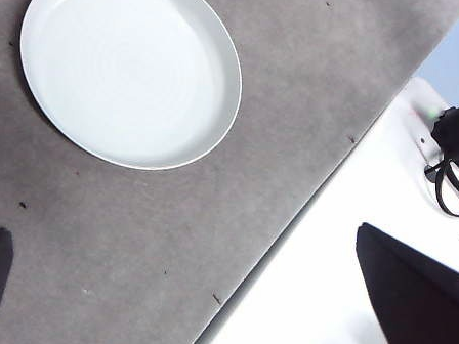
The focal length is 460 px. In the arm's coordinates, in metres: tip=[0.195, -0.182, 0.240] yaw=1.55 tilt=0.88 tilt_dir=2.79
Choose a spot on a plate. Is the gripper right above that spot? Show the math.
Plate: at (129, 63)
Where the gripper would land: (64, 310)
Gap right in the picture ~ 0.030 m
Gap up in the picture ~ 0.191 m
Picture right, in the arm's axes = (cos(yaw), sin(yaw)) = (cos(1.55), sin(1.55)) = (0.021, 1.000)
Picture up, in the arm's axes = (-sin(yaw), cos(yaw)) = (-1.000, 0.021)
Move = gap right * picture right + gap up * picture up = 0.030 * (0.021, 1.000) + 0.191 * (-1.000, 0.021) = (-0.190, 0.034) m
Target = tip + move = (0.195, -0.182) + (-0.190, 0.034) = (0.005, -0.148) m
Distance to move = sqrt((-0.190)**2 + 0.034**2) = 0.193 m
Lined up (within 0.02 m)? 0.193 >= 0.02, so no
